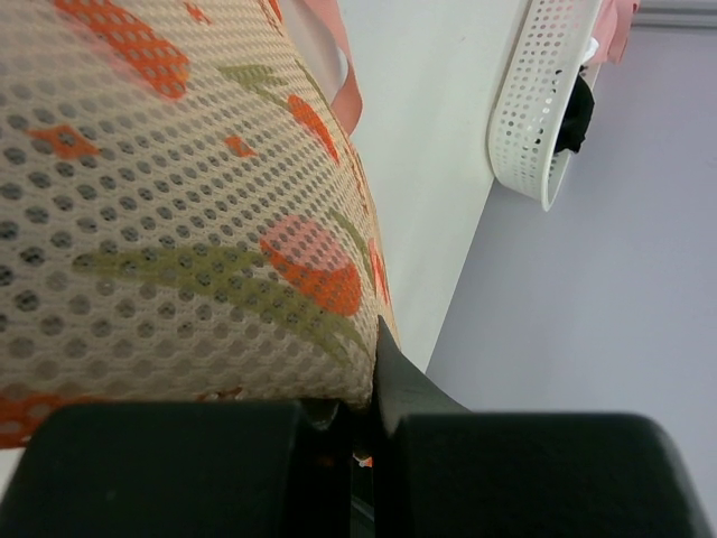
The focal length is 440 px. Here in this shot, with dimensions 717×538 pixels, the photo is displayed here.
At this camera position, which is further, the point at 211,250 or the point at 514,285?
the point at 514,285

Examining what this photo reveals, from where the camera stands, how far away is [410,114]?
0.364m

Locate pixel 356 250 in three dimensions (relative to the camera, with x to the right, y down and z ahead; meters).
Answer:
(-0.002, -0.005, 0.107)

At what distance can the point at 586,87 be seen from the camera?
1.911 feet

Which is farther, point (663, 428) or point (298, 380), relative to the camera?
point (663, 428)

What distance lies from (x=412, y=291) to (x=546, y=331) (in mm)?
287

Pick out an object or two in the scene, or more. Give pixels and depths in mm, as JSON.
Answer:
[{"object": "white basket", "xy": [521, 135], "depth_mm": 533}]

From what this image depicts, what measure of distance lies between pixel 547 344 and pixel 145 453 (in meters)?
0.701

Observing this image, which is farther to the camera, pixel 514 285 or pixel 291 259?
pixel 514 285

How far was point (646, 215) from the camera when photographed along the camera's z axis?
2.098ft

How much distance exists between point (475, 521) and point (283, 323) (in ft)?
0.169

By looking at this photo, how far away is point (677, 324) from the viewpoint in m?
0.599

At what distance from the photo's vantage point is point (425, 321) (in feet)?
1.880

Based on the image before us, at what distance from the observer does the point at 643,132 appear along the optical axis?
661 mm

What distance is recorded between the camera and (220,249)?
0.076m

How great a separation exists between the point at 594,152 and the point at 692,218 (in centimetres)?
16.7

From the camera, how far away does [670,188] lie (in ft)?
2.076

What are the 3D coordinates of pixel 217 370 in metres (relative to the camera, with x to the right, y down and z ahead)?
(-0.023, 0.015, 0.068)
